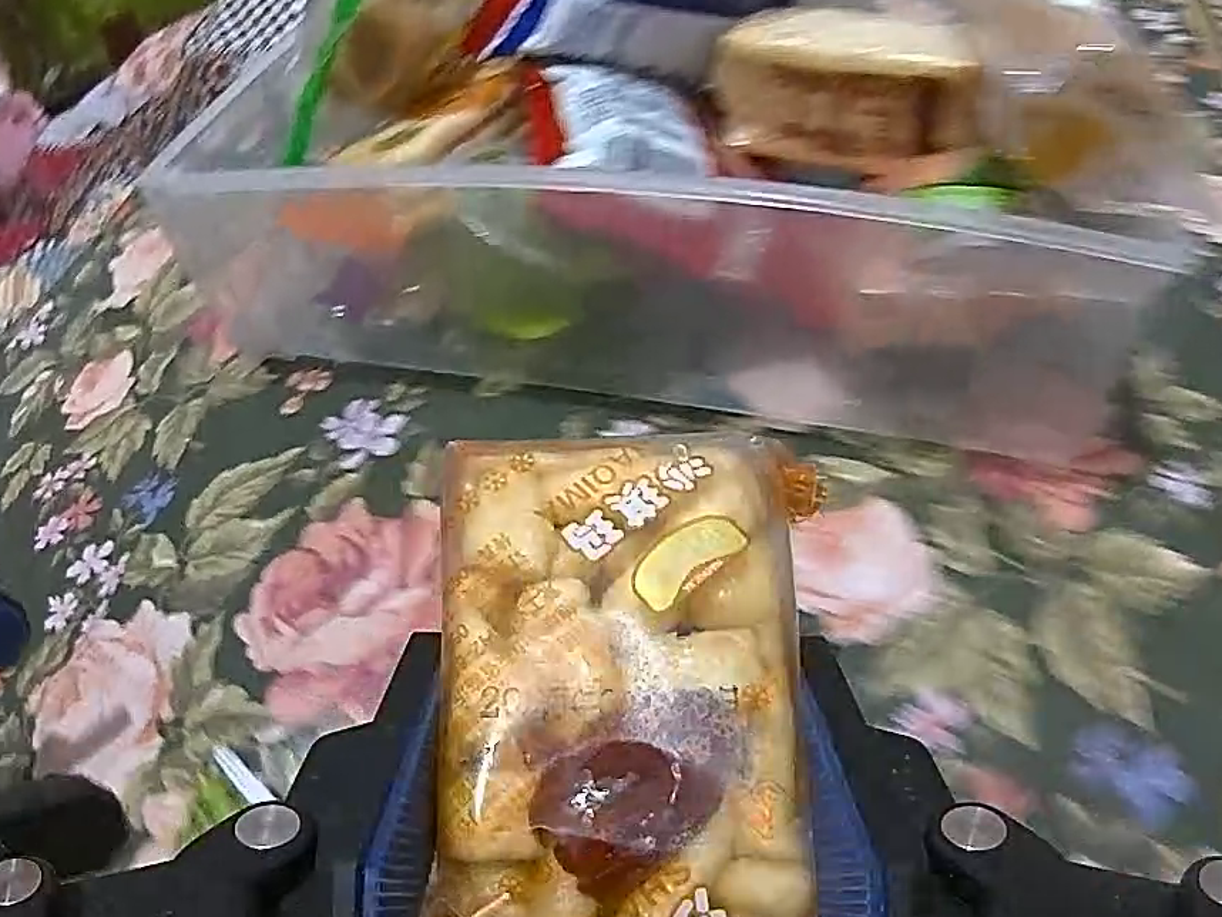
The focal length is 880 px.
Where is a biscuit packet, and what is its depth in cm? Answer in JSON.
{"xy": [624, 825], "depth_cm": 8.8}
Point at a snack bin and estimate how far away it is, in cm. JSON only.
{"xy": [782, 304], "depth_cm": 18.1}
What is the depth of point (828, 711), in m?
0.095
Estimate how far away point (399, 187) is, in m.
0.183
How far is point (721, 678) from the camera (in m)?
0.097
